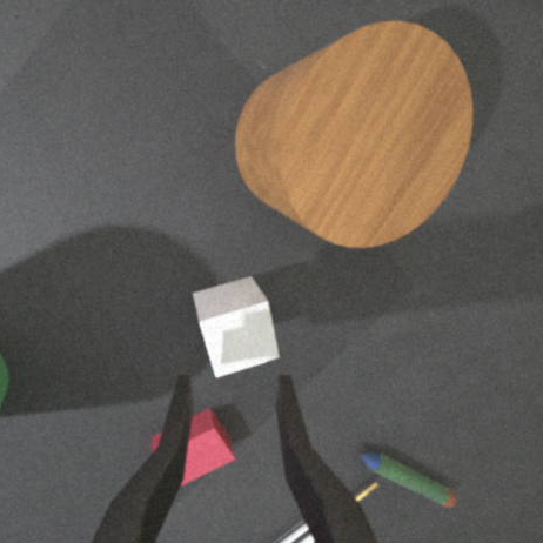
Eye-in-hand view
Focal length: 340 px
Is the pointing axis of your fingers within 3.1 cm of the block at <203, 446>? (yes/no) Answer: no
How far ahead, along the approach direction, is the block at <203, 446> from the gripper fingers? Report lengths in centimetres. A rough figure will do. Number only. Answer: 3
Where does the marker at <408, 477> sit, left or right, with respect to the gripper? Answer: right
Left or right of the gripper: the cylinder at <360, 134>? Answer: right
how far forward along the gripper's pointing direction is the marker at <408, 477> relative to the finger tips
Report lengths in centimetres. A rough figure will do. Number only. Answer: 6
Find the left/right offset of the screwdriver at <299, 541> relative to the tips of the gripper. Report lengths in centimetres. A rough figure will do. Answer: right 5
